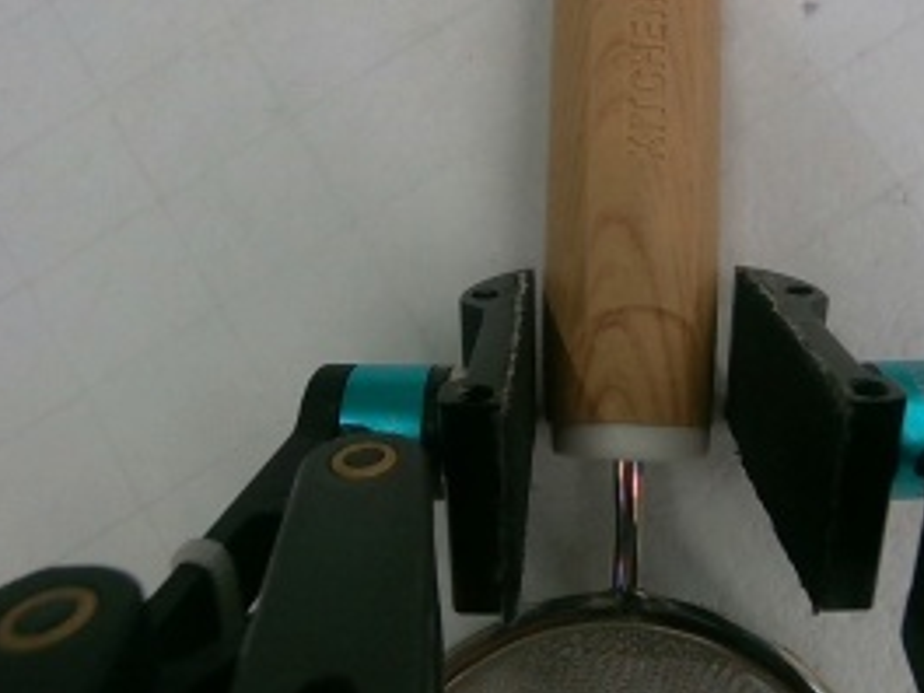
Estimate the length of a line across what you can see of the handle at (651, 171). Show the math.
Real size ~ 1.9 cm
Edge pixels: (551, 171), (715, 171)
Size in the image = 715 - 551 = 164 px
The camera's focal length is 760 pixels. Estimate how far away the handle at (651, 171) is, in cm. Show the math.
Depth = focal length * real size / size in the image = 760 * 1.9 / 164 = 8.8 cm
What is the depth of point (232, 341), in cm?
11.2
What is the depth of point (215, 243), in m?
0.114
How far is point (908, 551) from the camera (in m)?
0.098
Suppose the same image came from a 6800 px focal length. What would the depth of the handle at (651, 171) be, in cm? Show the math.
Depth = focal length * real size / size in the image = 6800 * 1.9 / 164 = 78.8 cm
